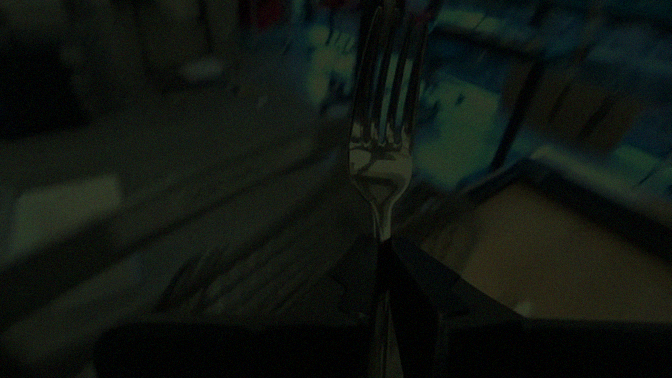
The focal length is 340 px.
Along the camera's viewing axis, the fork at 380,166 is 4.5 inches out.
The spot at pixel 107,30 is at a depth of 97.7 inches.
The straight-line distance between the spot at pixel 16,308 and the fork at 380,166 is 4.6 inches.
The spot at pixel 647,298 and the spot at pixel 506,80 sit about 113.0 inches from each other.
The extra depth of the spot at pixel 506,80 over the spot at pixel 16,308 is 107.2 inches.
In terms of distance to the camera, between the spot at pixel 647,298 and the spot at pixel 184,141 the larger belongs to the spot at pixel 184,141.
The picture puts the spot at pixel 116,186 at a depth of 52.2 inches.
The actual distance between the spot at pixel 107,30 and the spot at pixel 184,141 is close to 46.7 inches.
